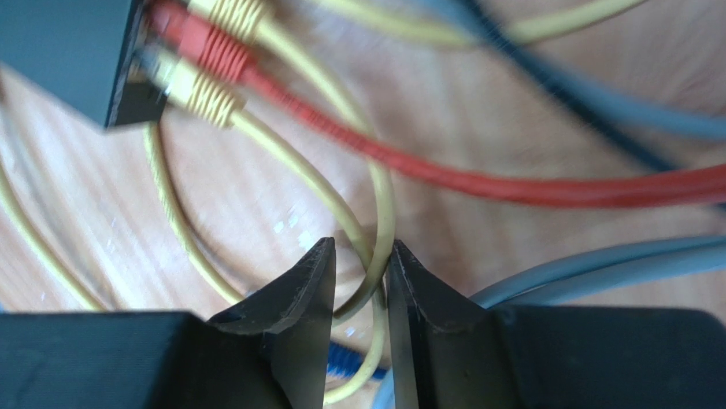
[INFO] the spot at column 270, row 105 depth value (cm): 14.2
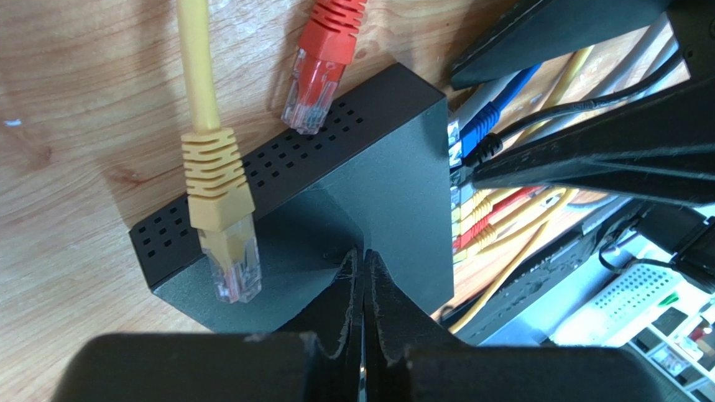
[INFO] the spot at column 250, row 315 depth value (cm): 13.7
